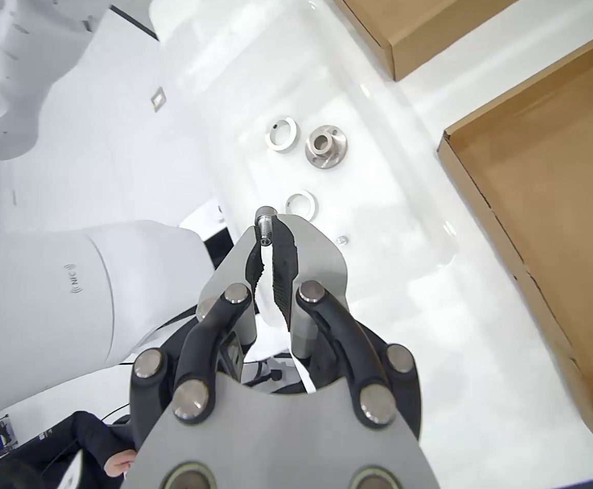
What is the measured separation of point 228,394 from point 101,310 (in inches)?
13.58

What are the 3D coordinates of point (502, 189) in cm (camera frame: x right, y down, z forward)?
(21.3, -5.7, 24.9)

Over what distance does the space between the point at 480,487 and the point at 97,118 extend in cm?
265.4

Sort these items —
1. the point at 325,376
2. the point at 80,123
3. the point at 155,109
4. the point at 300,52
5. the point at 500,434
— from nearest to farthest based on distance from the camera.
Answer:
the point at 325,376 < the point at 500,434 < the point at 300,52 < the point at 155,109 < the point at 80,123

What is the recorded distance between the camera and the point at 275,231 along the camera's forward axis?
12.5 cm

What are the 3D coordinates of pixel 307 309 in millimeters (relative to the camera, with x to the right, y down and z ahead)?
(3, 22, 84)

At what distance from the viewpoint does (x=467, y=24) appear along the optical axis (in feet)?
0.78

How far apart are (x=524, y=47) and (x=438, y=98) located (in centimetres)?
9.7

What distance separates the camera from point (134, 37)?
1607 mm

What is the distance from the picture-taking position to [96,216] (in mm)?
1802

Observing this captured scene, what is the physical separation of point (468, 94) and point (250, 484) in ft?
1.17

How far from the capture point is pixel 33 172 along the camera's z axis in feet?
7.27

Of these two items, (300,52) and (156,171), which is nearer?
(300,52)

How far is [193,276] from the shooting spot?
429mm

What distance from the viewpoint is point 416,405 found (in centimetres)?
6.5

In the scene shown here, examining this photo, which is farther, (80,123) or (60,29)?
(80,123)

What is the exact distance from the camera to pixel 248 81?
373 millimetres
